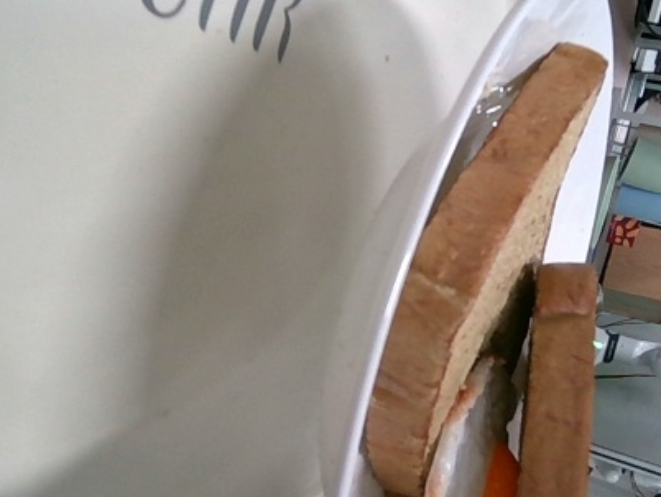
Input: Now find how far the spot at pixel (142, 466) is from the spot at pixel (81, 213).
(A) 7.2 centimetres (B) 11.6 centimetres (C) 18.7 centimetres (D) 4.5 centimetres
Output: (A) 7.2 centimetres
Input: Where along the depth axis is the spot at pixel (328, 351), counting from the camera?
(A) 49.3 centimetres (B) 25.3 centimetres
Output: (B) 25.3 centimetres
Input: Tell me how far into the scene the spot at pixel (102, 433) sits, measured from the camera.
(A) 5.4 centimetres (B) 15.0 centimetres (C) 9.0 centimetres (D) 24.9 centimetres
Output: (B) 15.0 centimetres
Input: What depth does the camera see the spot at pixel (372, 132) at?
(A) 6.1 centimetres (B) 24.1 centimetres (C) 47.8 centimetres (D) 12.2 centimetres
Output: (B) 24.1 centimetres
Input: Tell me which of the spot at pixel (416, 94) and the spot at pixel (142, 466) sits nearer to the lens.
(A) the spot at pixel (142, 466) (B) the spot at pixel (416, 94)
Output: (A) the spot at pixel (142, 466)
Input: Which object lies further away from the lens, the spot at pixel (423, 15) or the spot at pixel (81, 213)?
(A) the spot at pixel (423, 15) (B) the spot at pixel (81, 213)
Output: (A) the spot at pixel (423, 15)
